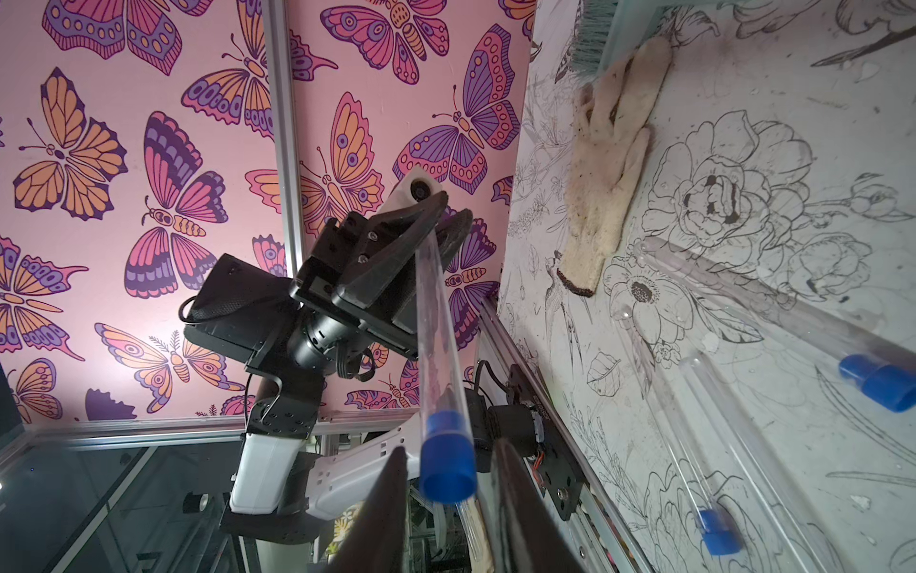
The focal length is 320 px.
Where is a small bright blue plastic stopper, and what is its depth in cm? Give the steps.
Position in the image: (446, 452)
Endpoints: (421, 456), (474, 456)
Size in pixels = 474 - 421 = 53 px
Real size ≈ 1.4 cm
Depth = focal length × real size / size in pixels = 320 × 1.4 / 53 = 8.5 cm
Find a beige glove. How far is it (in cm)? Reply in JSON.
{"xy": [612, 138], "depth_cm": 29.3}
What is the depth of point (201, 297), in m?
0.232
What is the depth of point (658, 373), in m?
0.253
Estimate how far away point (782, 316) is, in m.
0.173
